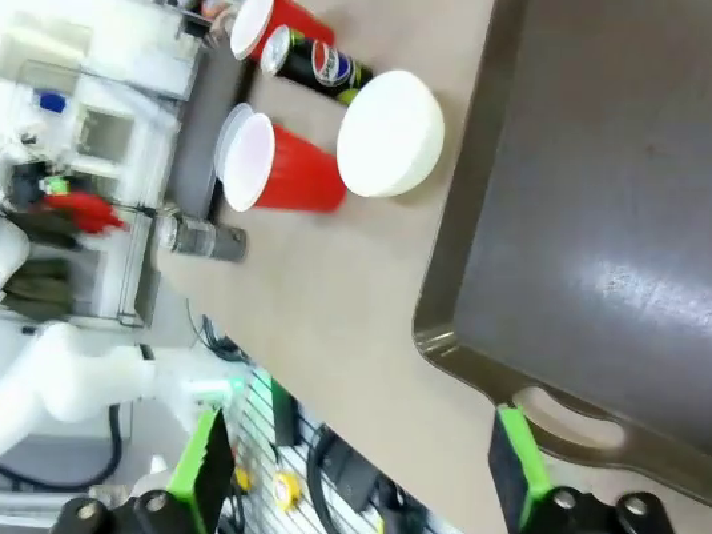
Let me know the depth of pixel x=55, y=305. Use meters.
3.343 meters

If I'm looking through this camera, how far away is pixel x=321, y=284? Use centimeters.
52.4 centimeters

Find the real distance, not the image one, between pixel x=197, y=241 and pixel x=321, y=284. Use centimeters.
21.1 centimeters

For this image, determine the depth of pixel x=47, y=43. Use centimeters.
267.8 centimeters

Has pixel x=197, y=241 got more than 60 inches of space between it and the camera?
no

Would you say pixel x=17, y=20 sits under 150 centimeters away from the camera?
no

